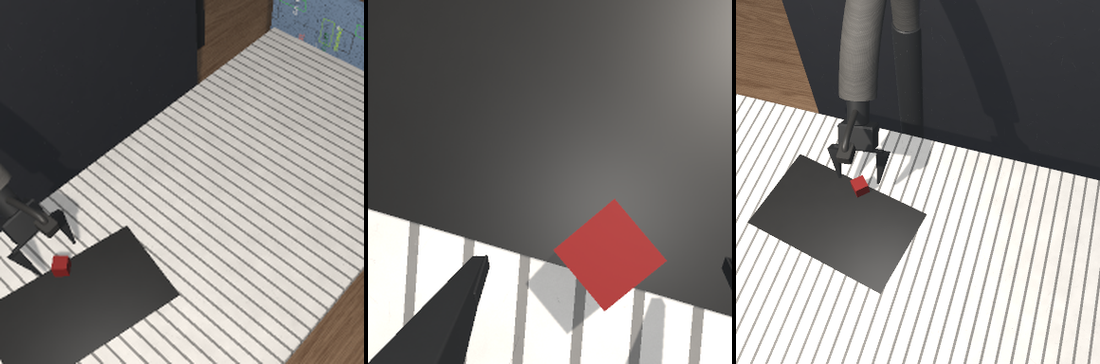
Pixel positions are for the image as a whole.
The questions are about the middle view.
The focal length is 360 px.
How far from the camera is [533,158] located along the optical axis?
172mm

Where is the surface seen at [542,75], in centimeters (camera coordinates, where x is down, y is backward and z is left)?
(-5.0, -17.5, 0.3)

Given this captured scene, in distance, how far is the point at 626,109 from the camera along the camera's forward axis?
0.167 metres

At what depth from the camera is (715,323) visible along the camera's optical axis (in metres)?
0.153

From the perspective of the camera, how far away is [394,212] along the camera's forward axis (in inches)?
7.16

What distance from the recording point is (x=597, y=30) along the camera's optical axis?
0.172 metres

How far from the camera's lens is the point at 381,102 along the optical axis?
0.187m

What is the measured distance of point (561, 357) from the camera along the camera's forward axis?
164 mm

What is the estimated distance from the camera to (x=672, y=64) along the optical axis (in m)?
0.165

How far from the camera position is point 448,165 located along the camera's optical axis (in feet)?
0.587
